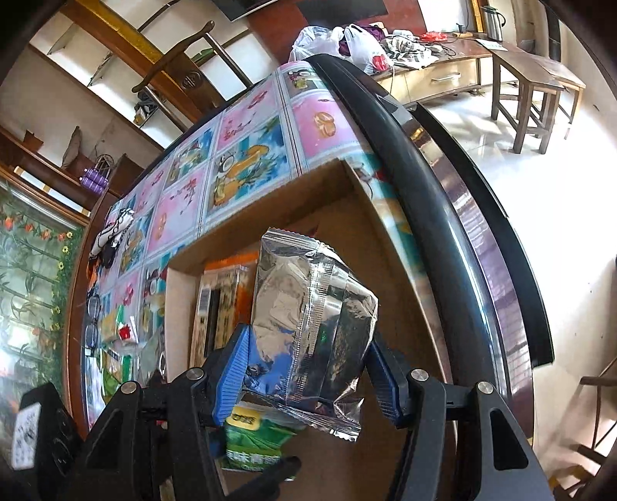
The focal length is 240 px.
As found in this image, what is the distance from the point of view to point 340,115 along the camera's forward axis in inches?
9.31

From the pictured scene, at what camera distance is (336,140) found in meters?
0.22

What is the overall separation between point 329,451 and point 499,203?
0.895ft

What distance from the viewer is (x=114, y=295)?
0.38 metres

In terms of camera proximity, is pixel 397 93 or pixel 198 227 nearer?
pixel 198 227

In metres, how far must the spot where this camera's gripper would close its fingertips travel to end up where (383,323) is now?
0.05

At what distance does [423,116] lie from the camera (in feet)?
0.84

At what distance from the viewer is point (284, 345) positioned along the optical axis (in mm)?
104

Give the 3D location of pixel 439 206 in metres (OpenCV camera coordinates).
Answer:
(0.102, -0.045, 0.154)

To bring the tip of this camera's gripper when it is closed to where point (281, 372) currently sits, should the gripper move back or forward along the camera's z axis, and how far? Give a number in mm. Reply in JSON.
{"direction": "back", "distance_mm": 27}

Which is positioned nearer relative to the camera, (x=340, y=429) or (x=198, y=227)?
(x=340, y=429)

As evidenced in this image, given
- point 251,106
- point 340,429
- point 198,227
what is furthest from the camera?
point 251,106

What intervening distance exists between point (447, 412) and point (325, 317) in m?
0.07

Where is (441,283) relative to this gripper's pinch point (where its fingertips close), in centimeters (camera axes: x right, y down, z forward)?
(8.9, -2.5, 0.8)

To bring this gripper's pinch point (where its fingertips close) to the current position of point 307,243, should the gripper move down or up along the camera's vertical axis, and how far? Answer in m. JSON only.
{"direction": "up", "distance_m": 0.047}

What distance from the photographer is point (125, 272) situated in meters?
0.37

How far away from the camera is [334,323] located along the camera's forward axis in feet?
0.34

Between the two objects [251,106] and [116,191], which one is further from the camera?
[116,191]

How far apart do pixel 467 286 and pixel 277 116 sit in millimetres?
314

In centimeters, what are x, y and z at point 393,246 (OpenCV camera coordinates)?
(4.8, -1.0, 12.1)

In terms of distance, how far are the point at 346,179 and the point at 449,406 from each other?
15.9cm

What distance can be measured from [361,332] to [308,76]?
0.40 m

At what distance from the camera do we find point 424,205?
0.16 metres

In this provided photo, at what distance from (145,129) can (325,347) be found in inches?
64.19

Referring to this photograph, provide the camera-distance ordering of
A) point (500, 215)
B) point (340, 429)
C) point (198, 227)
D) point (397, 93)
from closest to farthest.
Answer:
point (340, 429) < point (500, 215) < point (198, 227) < point (397, 93)

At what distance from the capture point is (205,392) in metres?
0.07

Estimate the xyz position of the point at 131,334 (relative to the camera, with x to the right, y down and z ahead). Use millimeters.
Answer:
(-253, 101, 268)
